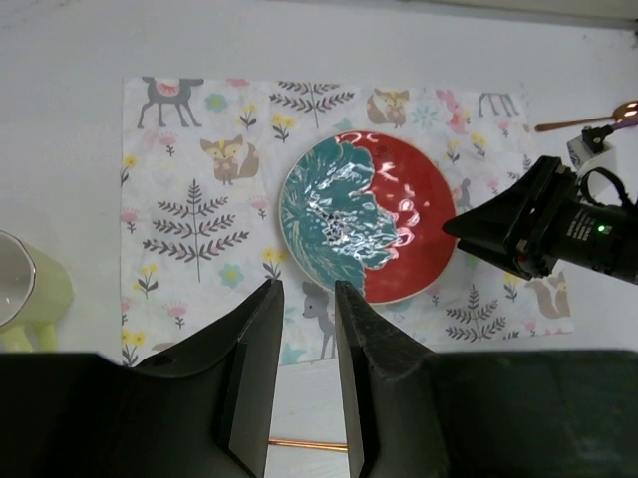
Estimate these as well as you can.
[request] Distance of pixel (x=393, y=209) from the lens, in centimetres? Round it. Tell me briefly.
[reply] From the lens, pixel (x=393, y=209) is about 49 centimetres away.
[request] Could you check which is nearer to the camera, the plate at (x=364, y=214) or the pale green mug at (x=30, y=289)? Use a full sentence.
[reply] Between the plate at (x=364, y=214) and the pale green mug at (x=30, y=289), the one more in the foreground is the pale green mug.
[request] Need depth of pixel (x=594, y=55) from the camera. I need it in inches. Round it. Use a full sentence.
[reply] From the viewpoint of this photo, pixel (x=594, y=55) is 25 inches away.
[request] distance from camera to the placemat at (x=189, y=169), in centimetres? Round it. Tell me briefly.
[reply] The depth of the placemat at (x=189, y=169) is 45 centimetres.
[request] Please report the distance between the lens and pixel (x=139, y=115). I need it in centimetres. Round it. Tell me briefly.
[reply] The z-distance from the camera to pixel (x=139, y=115) is 45 centimetres.
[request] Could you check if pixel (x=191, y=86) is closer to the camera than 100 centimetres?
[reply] yep
